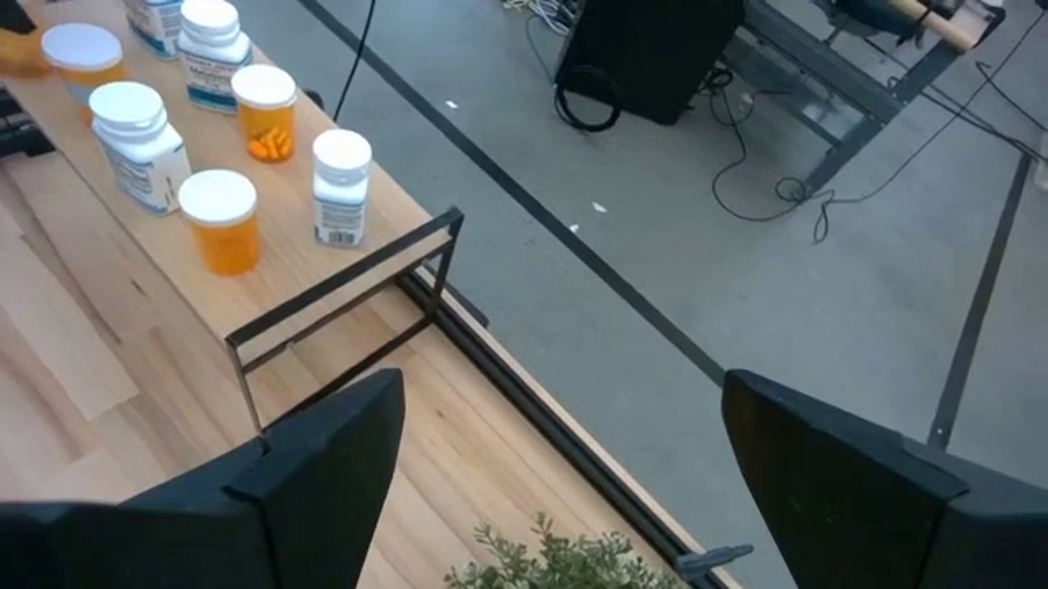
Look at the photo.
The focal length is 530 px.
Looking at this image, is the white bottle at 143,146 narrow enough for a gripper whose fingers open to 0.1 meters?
Yes
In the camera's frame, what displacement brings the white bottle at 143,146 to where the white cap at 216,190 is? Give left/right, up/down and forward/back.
Right 0.052 meters, down 0.030 meters and back 0.004 meters
